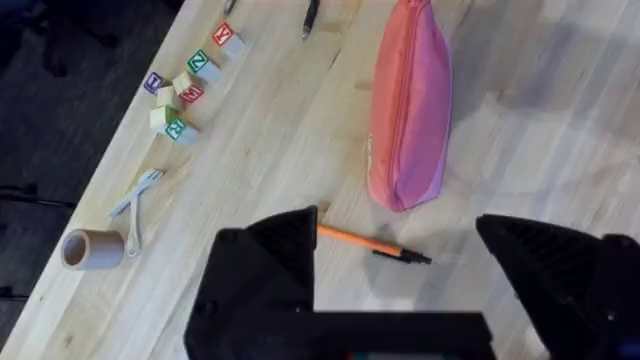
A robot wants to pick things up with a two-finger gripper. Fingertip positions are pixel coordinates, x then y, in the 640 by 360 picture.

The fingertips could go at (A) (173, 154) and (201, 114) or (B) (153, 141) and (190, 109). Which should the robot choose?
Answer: B

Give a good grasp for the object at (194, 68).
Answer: [[164, 72], [189, 107]]

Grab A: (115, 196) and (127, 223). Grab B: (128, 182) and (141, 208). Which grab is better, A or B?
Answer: B

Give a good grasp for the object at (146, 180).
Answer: [[135, 180], [147, 198]]

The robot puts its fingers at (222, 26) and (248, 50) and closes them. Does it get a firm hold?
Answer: Yes

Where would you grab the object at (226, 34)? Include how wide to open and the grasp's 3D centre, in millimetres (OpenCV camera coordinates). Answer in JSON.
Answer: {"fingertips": [[219, 54], [243, 30]], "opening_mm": 53, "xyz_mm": [-130, -214, 552]}

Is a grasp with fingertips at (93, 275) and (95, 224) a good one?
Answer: Yes

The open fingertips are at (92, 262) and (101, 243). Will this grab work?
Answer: No

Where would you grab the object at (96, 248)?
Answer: [[90, 276], [97, 223]]

